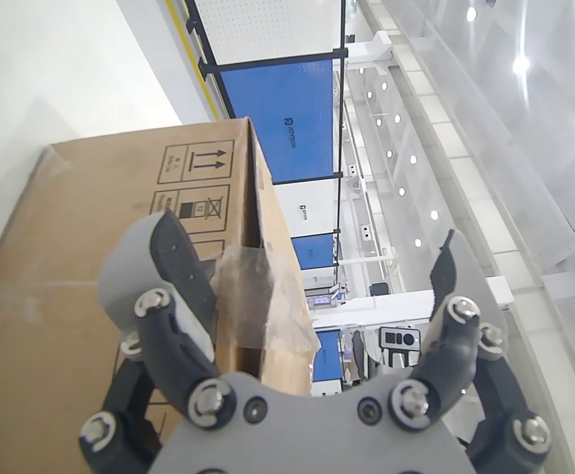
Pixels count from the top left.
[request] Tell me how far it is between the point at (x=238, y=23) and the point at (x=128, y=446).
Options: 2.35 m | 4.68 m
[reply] 2.35 m
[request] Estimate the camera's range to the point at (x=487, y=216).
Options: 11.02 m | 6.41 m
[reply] 6.41 m
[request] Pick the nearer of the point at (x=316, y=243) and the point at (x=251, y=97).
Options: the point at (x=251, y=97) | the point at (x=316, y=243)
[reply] the point at (x=251, y=97)
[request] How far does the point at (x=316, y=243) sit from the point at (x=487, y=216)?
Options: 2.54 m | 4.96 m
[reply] 4.96 m
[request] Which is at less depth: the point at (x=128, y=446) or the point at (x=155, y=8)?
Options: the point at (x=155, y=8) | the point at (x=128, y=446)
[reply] the point at (x=128, y=446)
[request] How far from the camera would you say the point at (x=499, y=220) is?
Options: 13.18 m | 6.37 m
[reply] 6.37 m
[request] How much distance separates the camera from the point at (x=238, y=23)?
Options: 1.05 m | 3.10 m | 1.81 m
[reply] 1.81 m
